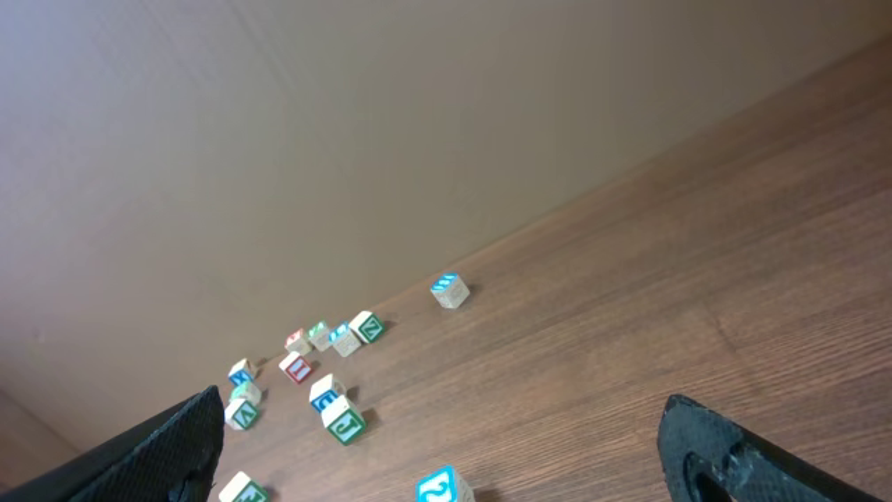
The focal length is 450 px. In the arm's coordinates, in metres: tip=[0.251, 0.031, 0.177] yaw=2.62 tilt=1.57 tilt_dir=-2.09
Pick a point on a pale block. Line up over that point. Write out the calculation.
Pale block: at (326, 389)
Spot straight below the gripper: below the picture
Offset right in the picture ≈ -0.254 m
Offset up in the picture ≈ 0.312 m
Picture right, in the arm's axes = (cos(yaw), sin(yaw)) = (cos(2.62), sin(2.62)) = (-0.867, 0.498)
Picture up, in the arm's axes = (-sin(yaw), cos(yaw)) = (-0.498, -0.867)
Move = offset right · picture right + offset up · picture up = -0.254 · (-0.867, 0.498) + 0.312 · (-0.498, -0.867) = (0.065, -0.397) m
Goal = tip + move = (0.251, 0.031) + (0.065, -0.397) = (0.316, -0.366) m
Distance to move = √(0.065² + (-0.397)²) = 0.402 m
Lined up before moving (within 0.02 m)? 0.402 ≥ 0.02, so no
